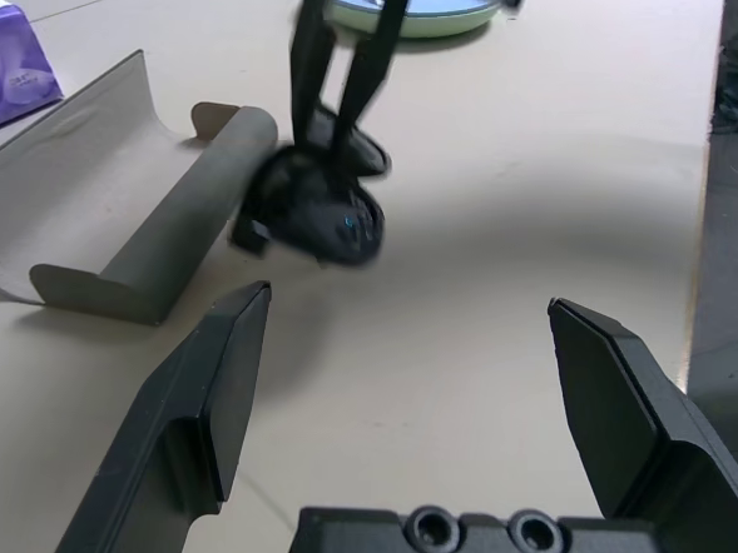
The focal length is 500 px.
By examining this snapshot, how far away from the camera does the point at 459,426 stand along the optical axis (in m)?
0.193

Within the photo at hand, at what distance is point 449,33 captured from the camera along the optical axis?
0.464 metres

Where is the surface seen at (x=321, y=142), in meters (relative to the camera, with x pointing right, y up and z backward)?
(-0.023, 0.063, -0.233)

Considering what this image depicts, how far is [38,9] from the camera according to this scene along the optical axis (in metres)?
0.499

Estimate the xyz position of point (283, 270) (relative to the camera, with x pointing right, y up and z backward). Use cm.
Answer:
(-4.3, 0.3, -25.1)

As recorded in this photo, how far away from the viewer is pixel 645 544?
0.189 feet

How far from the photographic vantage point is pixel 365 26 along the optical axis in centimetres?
46.1

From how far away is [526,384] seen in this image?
20.8 centimetres

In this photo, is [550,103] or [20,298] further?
[550,103]

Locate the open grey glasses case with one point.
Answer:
(155, 219)

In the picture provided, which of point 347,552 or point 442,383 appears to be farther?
point 442,383

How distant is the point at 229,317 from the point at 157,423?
0.099 feet

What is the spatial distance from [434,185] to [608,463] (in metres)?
0.231

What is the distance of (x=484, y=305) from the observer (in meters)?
0.238

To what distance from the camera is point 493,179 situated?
31.0 centimetres

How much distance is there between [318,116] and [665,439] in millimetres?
203

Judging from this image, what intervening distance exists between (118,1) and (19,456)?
520mm

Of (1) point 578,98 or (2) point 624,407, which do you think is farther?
(1) point 578,98
